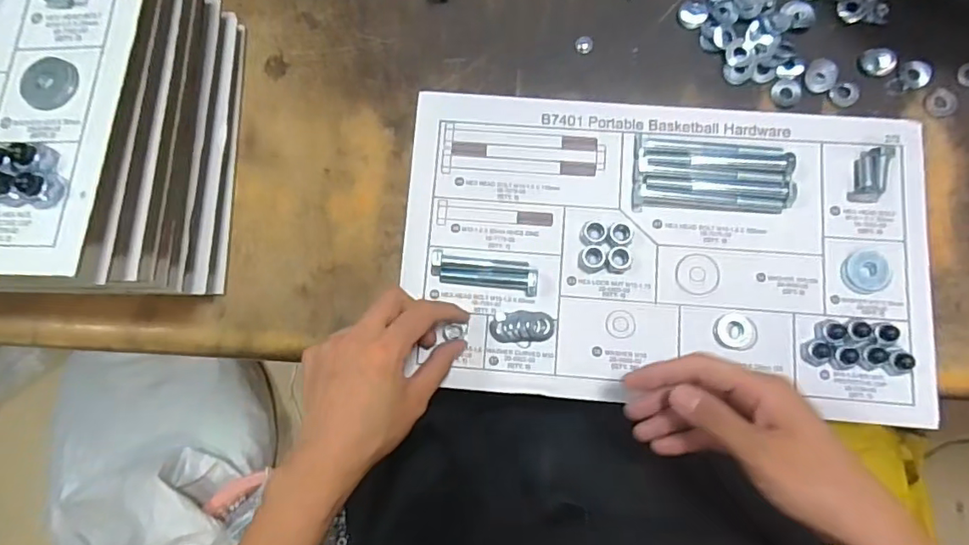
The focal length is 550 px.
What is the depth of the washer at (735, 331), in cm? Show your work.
Opposite edges: (712, 332), (757, 332)
Actual size ≈ 3.2 cm
Size in pixels = 757 - 712 = 45 px
Distance = focal length * actual size / size in pixels = 550 * 3.2 / 45 = 39.1 cm
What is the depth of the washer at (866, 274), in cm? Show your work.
Opposite edges: (840, 273), (892, 273)
Actual size ≈ 3.8 cm
Size in pixels = 892 - 840 = 52 px
Distance = focal length * actual size / size in pixels = 550 * 3.8 / 52 = 40.2 cm
